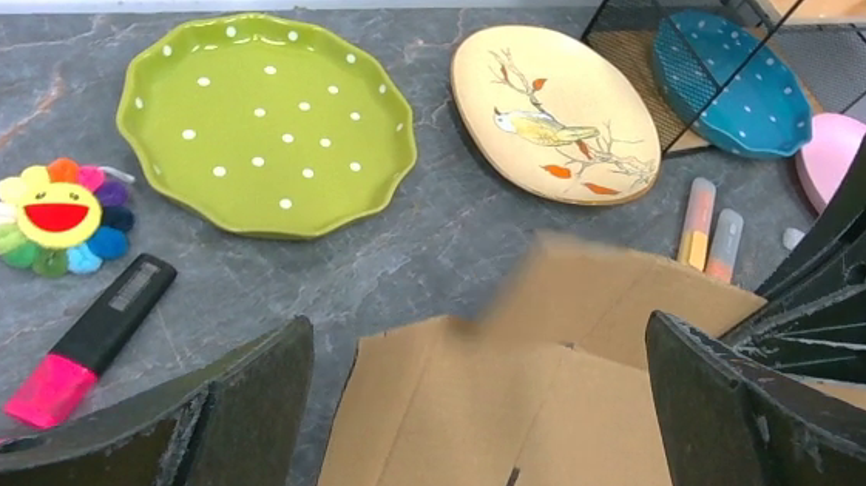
(1) Along the viewing direction, how far away is the pink marker located at <87, 349>?
Solution: Roughly 12.2 in.
(2) Can the hand, opened 2.3 in, get around the pink marker located at <87, 349>? Return a boolean.
Solution: True
(3) which is deeper the slit or the bird plate located at <550, 113>
Solution: The bird plate.
(4) Using depth, how far is the blue plate located at <760, 118> from the pink marker located at <87, 349>?
Solution: Roughly 24.6 in.
